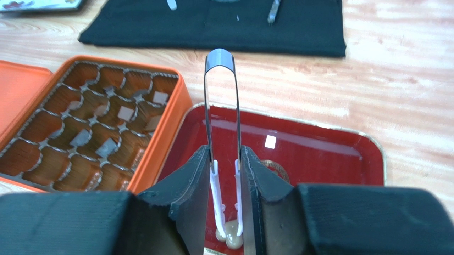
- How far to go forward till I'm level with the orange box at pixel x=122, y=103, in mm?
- ~131 millimetres
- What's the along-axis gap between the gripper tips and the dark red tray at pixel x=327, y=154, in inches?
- ~2.6 inches
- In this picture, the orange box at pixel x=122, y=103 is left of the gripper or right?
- left
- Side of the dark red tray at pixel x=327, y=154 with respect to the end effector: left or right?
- right
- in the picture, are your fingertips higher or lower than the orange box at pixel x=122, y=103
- lower
